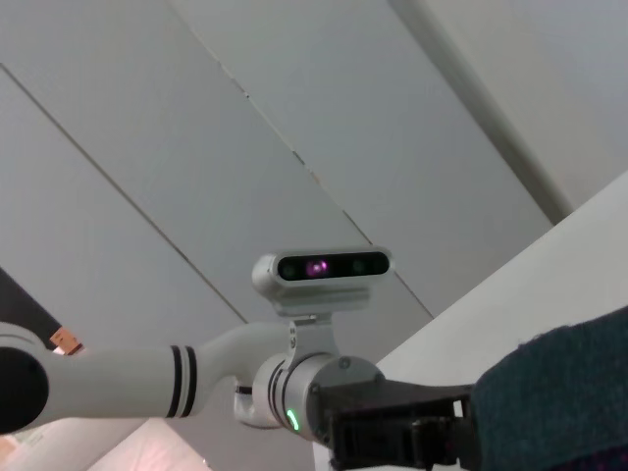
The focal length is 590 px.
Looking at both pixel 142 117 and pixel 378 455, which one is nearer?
pixel 378 455

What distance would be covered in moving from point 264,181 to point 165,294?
1.167 feet

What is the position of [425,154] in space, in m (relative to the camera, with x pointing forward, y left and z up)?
(1.277, -0.225, 0.180)

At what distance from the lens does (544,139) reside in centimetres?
113.7

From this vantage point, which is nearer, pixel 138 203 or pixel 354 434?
pixel 354 434

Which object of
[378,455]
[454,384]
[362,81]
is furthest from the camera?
[362,81]

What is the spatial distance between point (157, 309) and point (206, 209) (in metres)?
0.271

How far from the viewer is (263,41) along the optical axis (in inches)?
48.15

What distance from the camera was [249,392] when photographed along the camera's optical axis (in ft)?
1.436

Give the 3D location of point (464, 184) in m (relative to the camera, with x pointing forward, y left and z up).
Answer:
(1.293, -0.312, 0.115)

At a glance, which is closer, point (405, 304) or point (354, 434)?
point (354, 434)

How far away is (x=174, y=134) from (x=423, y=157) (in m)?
0.536

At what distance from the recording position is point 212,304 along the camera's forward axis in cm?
138.8

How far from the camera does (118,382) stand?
1.276ft

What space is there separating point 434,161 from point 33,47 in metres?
0.859

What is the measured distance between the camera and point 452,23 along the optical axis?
1111 millimetres

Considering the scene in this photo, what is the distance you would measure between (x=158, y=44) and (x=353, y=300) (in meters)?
1.029

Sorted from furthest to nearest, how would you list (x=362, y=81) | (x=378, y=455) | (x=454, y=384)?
(x=362, y=81), (x=454, y=384), (x=378, y=455)

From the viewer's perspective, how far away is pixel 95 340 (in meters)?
1.406

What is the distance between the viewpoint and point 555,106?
990mm

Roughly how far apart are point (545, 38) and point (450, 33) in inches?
12.42

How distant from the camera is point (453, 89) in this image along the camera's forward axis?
1243mm

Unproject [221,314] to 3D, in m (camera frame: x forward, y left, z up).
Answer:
(1.396, 0.234, -0.180)
